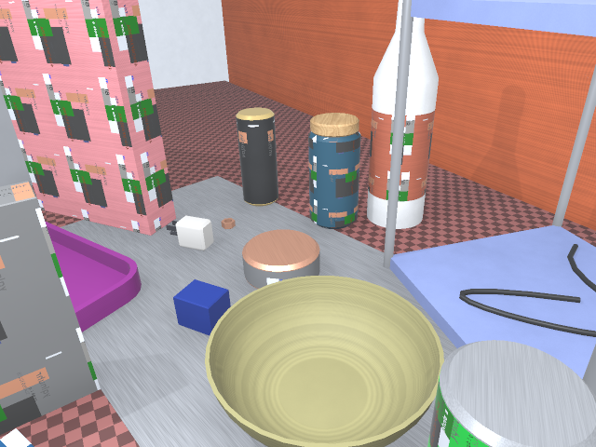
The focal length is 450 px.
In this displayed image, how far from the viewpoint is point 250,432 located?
273mm

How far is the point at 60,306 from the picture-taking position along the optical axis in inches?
12.58

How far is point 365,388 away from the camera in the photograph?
1.161 ft

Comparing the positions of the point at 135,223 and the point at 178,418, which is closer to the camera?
the point at 178,418

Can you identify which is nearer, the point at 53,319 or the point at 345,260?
the point at 53,319

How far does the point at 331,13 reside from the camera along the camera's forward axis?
38.13 inches

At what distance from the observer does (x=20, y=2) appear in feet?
1.66

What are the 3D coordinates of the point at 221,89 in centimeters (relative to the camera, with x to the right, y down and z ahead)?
(-24.4, -42.4, 142.1)

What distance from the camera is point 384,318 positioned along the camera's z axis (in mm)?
385

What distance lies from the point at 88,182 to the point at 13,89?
148mm

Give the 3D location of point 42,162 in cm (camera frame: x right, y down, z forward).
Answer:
(-35.3, -8.4, 61.8)

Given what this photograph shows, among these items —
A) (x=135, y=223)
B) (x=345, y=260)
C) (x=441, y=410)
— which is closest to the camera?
(x=441, y=410)

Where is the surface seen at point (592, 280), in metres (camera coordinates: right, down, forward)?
(0.298, 0.058, 0.453)

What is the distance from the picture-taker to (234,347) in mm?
361

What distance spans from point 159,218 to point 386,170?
304mm

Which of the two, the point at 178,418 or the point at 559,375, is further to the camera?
the point at 178,418

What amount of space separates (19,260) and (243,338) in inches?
6.85

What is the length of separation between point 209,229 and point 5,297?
0.27m

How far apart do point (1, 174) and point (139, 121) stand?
308 mm

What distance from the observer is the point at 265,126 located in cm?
60.6

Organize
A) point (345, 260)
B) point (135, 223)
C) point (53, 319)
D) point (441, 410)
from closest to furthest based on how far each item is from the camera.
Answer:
1. point (441, 410)
2. point (53, 319)
3. point (345, 260)
4. point (135, 223)

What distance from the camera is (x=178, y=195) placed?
0.70m

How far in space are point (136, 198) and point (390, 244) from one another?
32.2 centimetres
